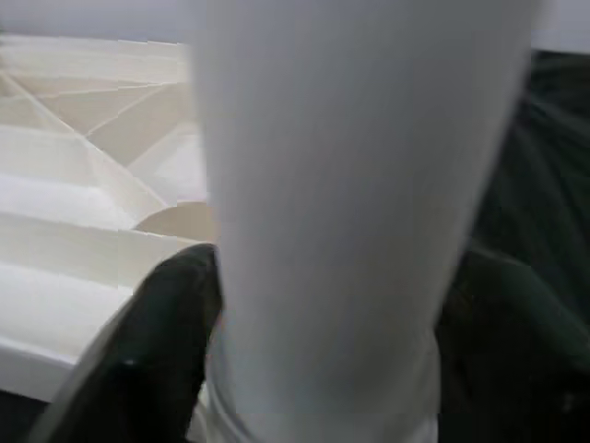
Estimate depth: the spot at [236, 393]. In cm, please.
The spot at [236, 393] is at a depth of 6.8 cm.
If you stretched a string from the spot at [233, 341] straight to the spot at [236, 393], how long would it be (cm)?
The actual distance between the spot at [233, 341] and the spot at [236, 393] is close to 1.1 cm.
How long would a straight line from the spot at [168, 276] to the spot at [410, 421] be (cm)?
The Euclidean distance from the spot at [168, 276] to the spot at [410, 421] measures 5.2 cm.
What distance is the spot at [410, 421] from the camera at (cm)?
The estimated depth of the spot at [410, 421] from the camera is 6.7 cm.
Tell me how far into the scene the spot at [168, 276] sits, measured from the camera. In cm, please.
In camera coordinates, the spot at [168, 276] has a depth of 6.8 cm.
Length of the straight line joining the spot at [241, 401] and the spot at [254, 391] (cm)?
Straight-line distance, the spot at [241, 401] to the spot at [254, 391]: 0.6 cm.
How far is the spot at [510, 279] from me, looking through this camera (cm)?
From where the picture was taken, the spot at [510, 279] is about 6.3 cm away.
